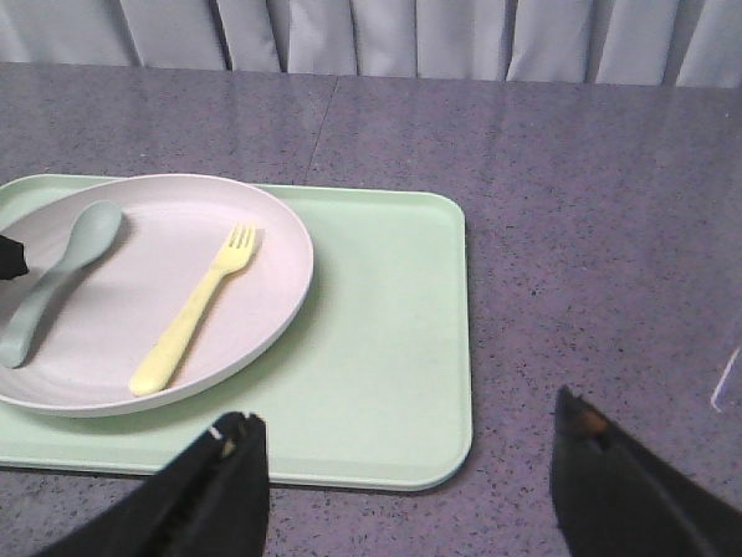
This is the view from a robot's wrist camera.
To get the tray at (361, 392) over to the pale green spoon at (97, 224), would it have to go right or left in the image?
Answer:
left
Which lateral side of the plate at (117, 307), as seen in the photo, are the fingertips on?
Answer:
right
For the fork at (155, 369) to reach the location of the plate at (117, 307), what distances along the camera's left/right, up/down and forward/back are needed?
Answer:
left: 4.3 cm, then up: 3.5 cm, then forward: 4.6 cm
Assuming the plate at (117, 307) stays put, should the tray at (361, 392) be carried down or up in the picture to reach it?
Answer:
up
